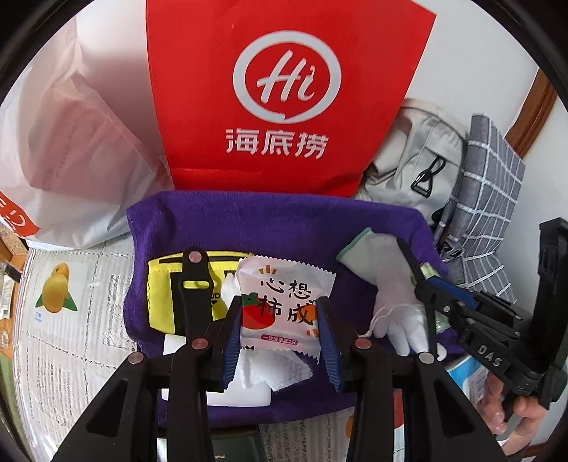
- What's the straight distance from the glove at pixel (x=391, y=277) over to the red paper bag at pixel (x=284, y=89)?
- 20.0 cm.
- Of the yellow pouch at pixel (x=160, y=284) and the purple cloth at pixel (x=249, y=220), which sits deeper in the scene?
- The purple cloth.
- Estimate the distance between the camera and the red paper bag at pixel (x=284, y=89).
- 14.1 cm.
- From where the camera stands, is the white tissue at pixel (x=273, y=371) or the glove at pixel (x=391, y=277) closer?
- The white tissue.
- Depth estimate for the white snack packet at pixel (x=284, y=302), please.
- 11.8 cm.
